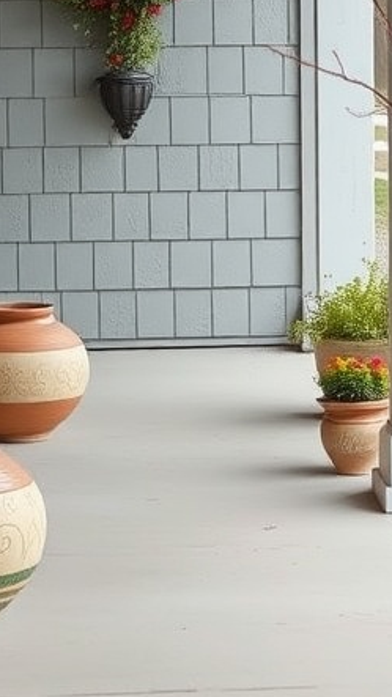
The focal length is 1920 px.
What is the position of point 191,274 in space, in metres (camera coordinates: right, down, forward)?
(-0.02, -0.34, 8.77)

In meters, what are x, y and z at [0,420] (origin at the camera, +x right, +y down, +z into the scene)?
(-0.65, 0.24, 6.49)

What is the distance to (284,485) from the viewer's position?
19.4 feet

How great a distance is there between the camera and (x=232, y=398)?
292 inches

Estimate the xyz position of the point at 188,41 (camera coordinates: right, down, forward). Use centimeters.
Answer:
(-4, -139, 862)

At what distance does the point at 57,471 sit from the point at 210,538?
3.28 feet

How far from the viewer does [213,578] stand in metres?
4.82

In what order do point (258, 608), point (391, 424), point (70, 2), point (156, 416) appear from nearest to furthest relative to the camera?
1. point (258, 608)
2. point (391, 424)
3. point (156, 416)
4. point (70, 2)

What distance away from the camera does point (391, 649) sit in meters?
4.17

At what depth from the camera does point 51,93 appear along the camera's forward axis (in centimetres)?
860

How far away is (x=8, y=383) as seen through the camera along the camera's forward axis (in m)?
6.41

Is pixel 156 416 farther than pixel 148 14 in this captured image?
No

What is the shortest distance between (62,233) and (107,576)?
158 inches

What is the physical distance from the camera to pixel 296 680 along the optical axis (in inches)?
156

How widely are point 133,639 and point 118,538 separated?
963 mm

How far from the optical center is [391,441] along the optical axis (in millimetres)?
5598

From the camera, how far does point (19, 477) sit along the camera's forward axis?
4091mm

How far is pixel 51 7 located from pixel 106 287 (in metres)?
1.29

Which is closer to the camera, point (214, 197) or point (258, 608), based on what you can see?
point (258, 608)

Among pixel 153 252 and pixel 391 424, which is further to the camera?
pixel 153 252

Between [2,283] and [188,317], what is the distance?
86 cm

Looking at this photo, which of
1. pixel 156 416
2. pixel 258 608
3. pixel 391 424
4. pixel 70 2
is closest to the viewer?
pixel 258 608

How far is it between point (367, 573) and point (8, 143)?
4.26m
